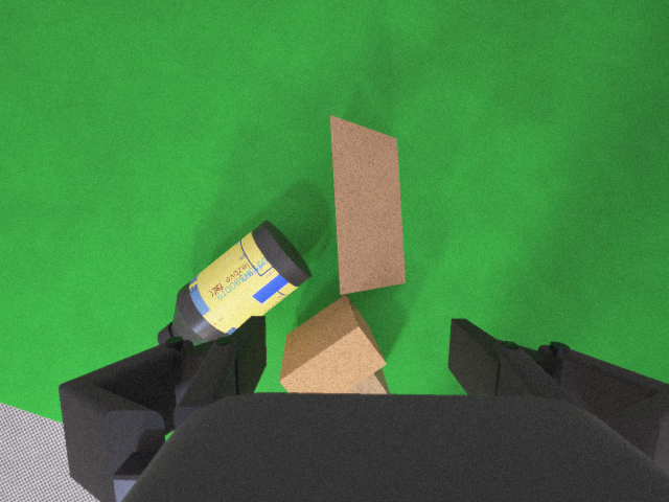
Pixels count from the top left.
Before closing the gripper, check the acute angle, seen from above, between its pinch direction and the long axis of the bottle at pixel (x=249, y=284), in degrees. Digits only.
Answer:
39
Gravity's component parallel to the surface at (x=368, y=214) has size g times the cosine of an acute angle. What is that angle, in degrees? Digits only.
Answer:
49
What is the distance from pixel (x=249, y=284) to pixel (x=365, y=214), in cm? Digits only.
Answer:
11.7
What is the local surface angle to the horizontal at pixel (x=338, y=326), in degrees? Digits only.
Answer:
76
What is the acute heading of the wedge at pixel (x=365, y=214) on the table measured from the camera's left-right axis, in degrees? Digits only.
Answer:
87
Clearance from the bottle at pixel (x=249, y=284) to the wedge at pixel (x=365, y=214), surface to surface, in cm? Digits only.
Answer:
2.6
